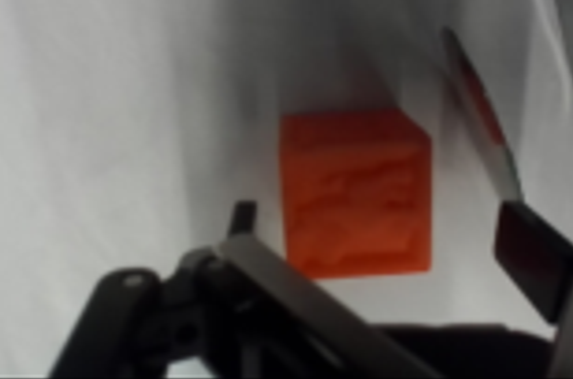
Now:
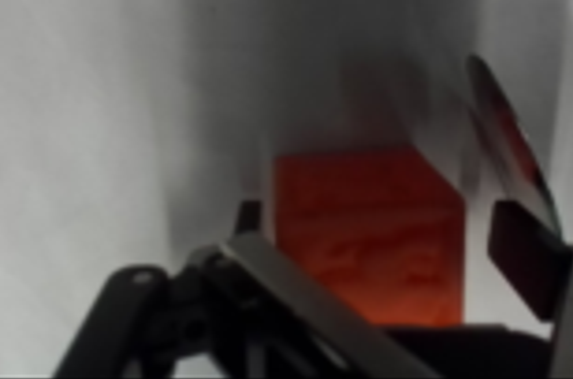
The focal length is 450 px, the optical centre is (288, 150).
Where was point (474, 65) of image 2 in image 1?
[447, 36]
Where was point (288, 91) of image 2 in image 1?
[293, 58]
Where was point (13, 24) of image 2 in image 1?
out of view
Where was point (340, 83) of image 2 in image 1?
[336, 52]
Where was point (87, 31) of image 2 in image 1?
[129, 6]
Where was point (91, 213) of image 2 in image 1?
[127, 160]
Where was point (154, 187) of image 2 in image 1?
[180, 138]
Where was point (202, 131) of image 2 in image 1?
[221, 91]
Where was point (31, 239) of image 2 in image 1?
[77, 181]
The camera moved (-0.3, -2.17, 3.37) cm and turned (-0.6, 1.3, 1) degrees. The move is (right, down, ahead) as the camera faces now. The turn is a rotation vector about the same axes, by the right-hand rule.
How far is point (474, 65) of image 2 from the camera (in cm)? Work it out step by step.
In image 1: (447, 36)
Lens distortion: small
With the camera's turn undone = (447, 36) rotated by (0.6, -1.3, -1) degrees = (434, 29)
Shift in x = 434 − 474 = -40 px
Pixels from centre = 434 − 288 = 146 px
Depth = (focal length × move right − pixels from centre × move ahead) ÷ shift = (450 × (-0.3) − 146 × 3.37) ÷ (-40) = (-135 − 492.02) ÷ (-40) = -627.02 ÷ (-40) = 15.7 cm
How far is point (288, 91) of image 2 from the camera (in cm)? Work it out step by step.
In image 1: (293, 58)
Lens distortion: small
With the camera's turn undone = (293, 58) rotated by (0.6, -1.3, -1) degrees = (281, 53)
Shift in y = 53 − 91 = -38 px
Pixels from centre = 53 − 150 = -97 px
Depth = (focal length × move down − pixels from centre × move ahead) ÷ shift = (450 × (-2.17) − (-97) × 3.37) ÷ (-38) = (-976.5 − (-326.89)) ÷ (-38) = -649.61 ÷ (-38) = 17.1 cm
